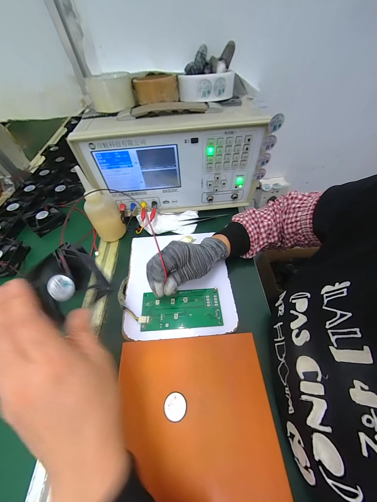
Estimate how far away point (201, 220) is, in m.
0.429
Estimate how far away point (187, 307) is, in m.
0.302
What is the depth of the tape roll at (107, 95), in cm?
34.5
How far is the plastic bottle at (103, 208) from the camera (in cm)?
36.9
